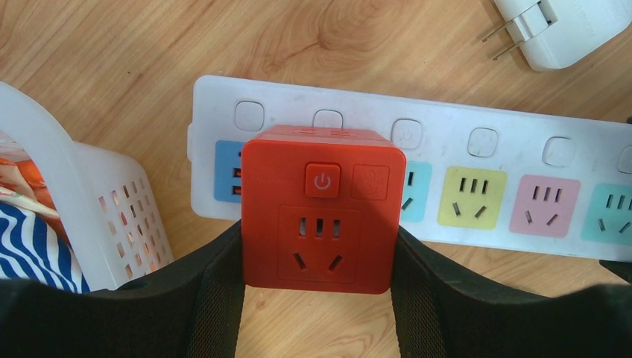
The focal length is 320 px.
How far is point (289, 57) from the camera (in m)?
0.19
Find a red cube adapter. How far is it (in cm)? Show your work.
Pixel: (320, 216)
Edges: (241, 205), (399, 213)
Size in the image = √((399 - 241)² + (213 - 205)²) = 158 px
Physical size ≈ 5.8 cm
Depth = focal length × physical size / size in the image = 320 × 5.8 / 158 = 11.7 cm
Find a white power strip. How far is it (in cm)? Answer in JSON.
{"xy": [485, 137], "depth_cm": 17.1}
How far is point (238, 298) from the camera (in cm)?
11.1
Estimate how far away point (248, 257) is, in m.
0.12
